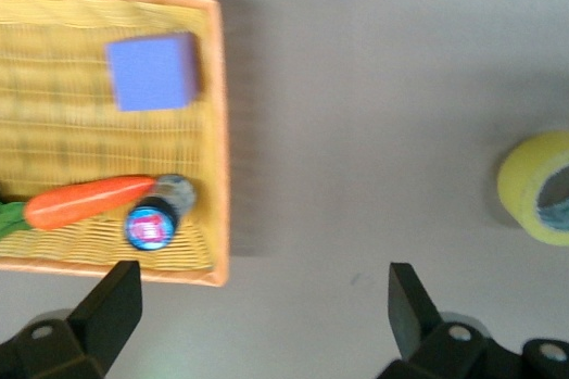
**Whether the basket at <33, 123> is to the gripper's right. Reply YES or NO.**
NO

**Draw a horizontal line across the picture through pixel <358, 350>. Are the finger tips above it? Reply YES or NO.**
YES

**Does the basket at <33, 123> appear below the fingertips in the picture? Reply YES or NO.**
NO

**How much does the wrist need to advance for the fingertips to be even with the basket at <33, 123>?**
approx. 28.3 cm

